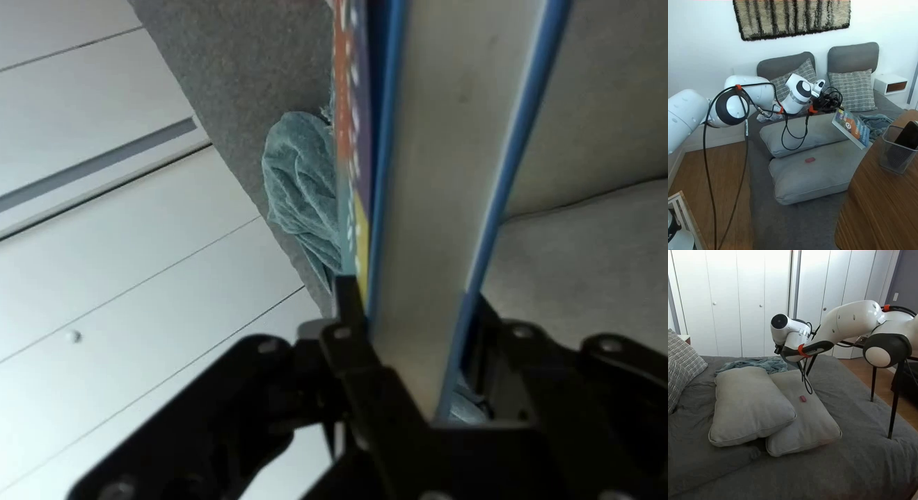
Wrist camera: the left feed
Where along the depth axis is the spot at pixel 85,427, counting from the camera? Reply in plain English. Answer: It's 5.7 ft away.
For the log: distance between the spot at pixel 85,427 and the spot at pixel 203,390? Reply in plain English. Answer: It's about 6.3 ft.
How far is the spot at pixel 9,45 from me, looking through this camera? Reply in plain English. Answer: About 5.8 ft.
What's the z-distance of the spot at pixel 203,390 from the camera? Reply in plain English. Answer: That's 0.3 ft.
distance camera the spot at pixel 547,388
Reply in plain English. Answer: Somewhere near 0.3 ft.
The spot at pixel 85,47 — depth? Reply in plain English. Answer: 6.3 ft from the camera.
